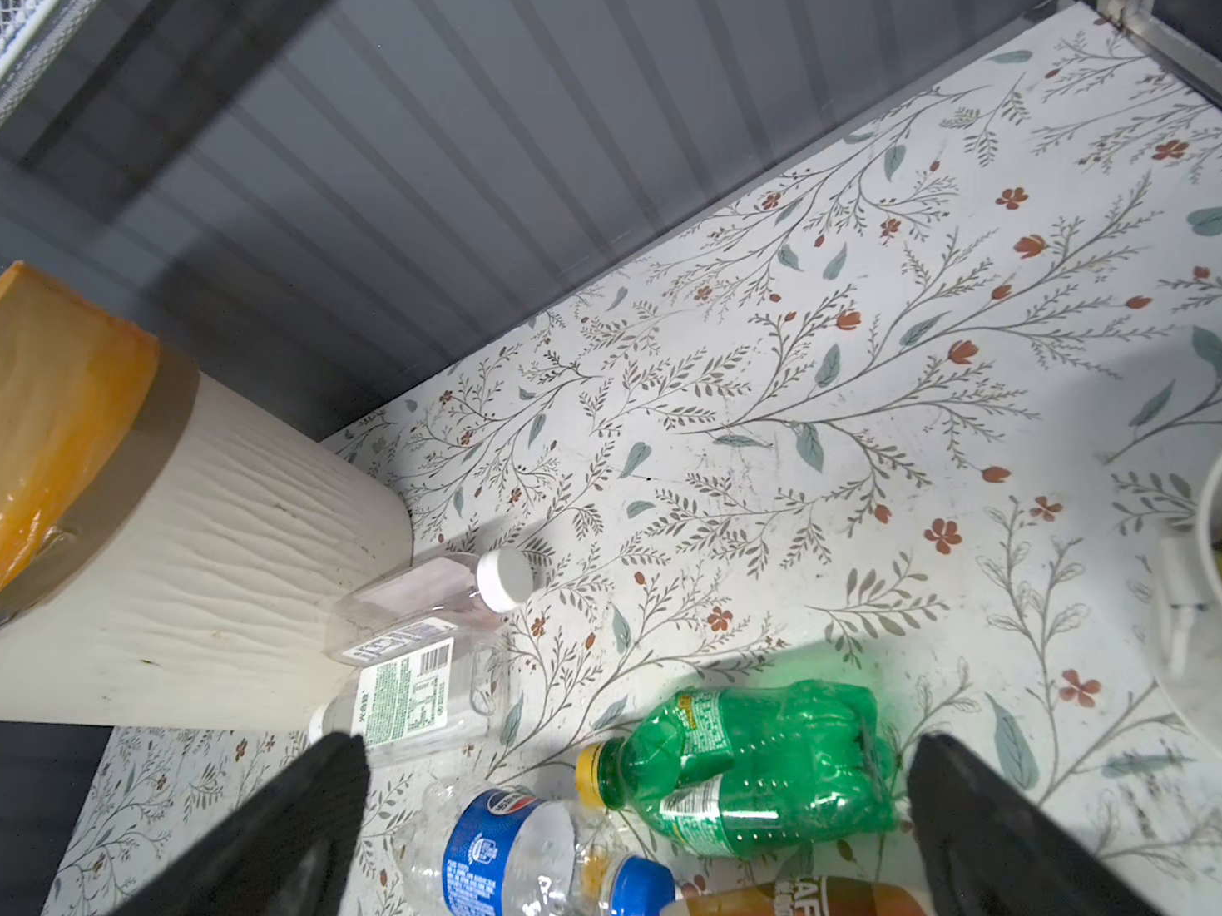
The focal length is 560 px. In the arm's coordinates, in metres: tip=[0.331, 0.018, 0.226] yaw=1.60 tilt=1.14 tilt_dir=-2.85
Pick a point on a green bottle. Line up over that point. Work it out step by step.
Green bottle: pixel (749, 770)
Where the gripper would land: (870, 825)
Error right in the picture ≈ -0.045 m
Error up in the picture ≈ 0.019 m
Picture right, in the arm's axes = (cos(yaw), sin(yaw)) = (cos(1.60), sin(1.60)) = (-0.029, 1.000)
Picture up, in the arm's axes = (-sin(yaw), cos(yaw)) = (-1.000, -0.029)
Move = error right · picture right + error up · picture up = -0.045 · (-0.029, 1.000) + 0.019 · (-1.000, -0.029) = (-0.018, -0.046) m
Target = tip + move = (0.331, 0.018) + (-0.018, -0.046) = (0.313, -0.028) m
Distance to move = √((-0.018)² + (-0.046)²) = 0.049 m
Lined up already (within 0.02 m)? 0.049 ≥ 0.02, so no
